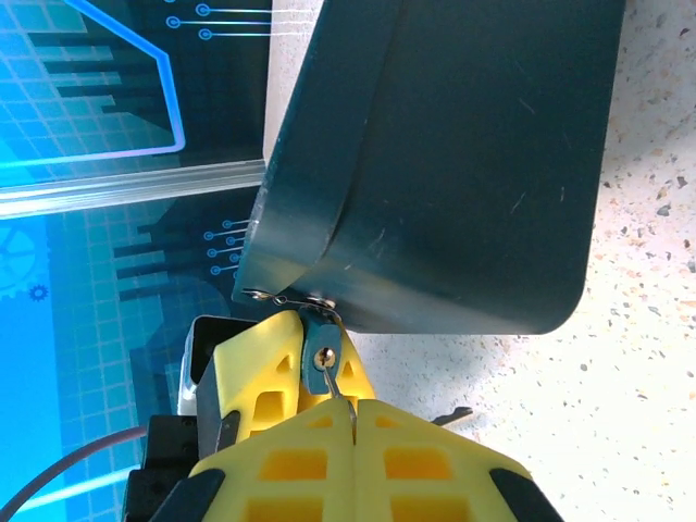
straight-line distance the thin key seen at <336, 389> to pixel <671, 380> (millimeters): 109
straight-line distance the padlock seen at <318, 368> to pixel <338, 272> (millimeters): 53
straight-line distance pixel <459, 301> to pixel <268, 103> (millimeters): 672
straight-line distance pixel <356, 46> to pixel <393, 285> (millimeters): 51
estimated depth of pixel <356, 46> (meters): 0.084
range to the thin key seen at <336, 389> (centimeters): 14.4
